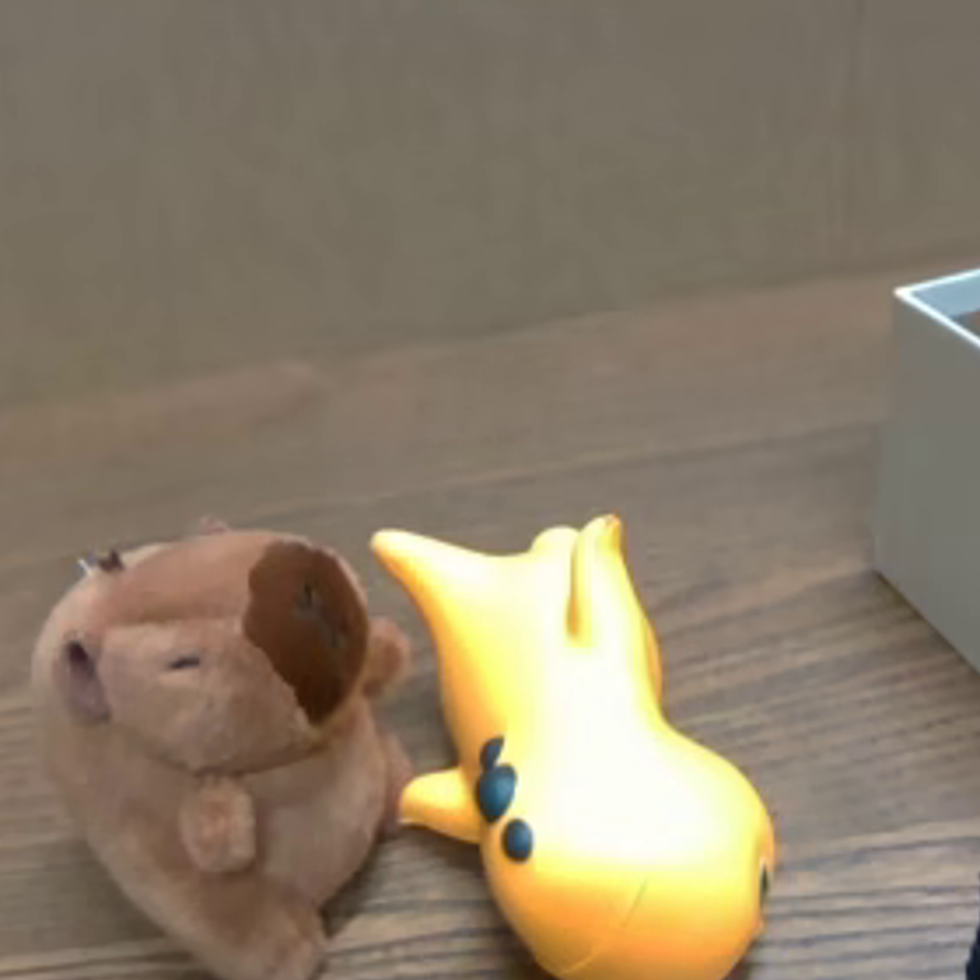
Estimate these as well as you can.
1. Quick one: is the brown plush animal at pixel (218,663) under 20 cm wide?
yes
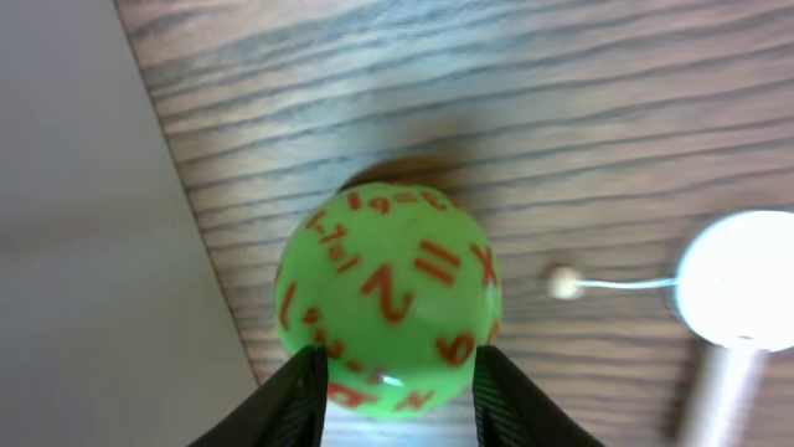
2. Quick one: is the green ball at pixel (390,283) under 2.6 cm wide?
no
